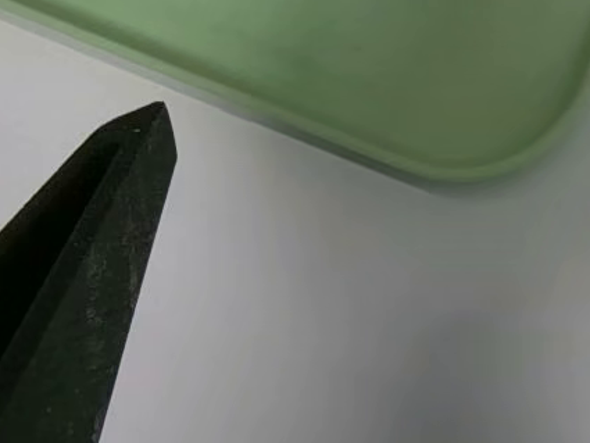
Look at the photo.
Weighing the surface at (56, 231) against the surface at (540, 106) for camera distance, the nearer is the surface at (56, 231).
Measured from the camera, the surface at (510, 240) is 22.6 centimeters away.
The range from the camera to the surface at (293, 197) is 24.5 centimeters.
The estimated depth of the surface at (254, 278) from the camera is 24.7 centimeters.
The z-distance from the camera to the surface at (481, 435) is 22.7 centimeters.
